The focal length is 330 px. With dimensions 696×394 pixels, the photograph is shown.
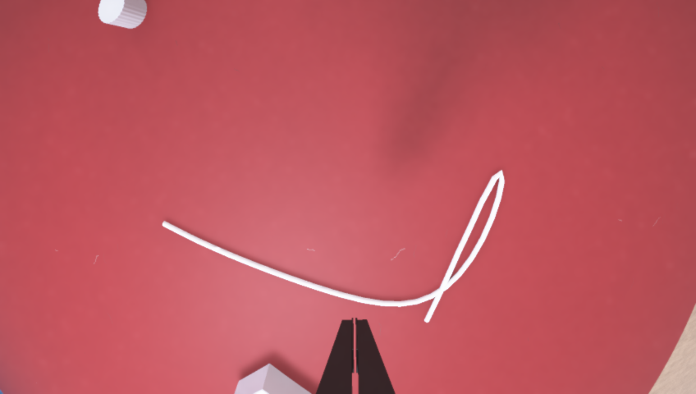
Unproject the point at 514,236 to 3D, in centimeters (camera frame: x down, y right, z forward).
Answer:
(2.8, 11.7, 21.2)

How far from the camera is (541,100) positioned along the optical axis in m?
0.18

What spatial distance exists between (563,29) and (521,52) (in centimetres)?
4.1

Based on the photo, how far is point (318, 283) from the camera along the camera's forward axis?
0.732 ft

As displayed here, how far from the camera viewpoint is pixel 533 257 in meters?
0.22

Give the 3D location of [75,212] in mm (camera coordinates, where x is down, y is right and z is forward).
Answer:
(13, -229, 210)

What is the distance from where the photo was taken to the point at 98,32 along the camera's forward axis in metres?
0.17

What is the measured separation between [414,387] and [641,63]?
333 millimetres

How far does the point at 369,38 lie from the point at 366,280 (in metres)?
0.16

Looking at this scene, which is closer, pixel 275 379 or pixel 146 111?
pixel 146 111

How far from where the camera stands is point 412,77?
0.598ft

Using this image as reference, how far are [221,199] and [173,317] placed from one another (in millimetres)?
121

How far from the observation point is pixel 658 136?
0.19 meters

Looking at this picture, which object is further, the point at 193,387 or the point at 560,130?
the point at 193,387

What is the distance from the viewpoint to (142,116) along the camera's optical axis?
18.9 cm

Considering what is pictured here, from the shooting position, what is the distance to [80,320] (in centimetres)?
24.7

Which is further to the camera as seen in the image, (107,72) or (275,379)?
(275,379)
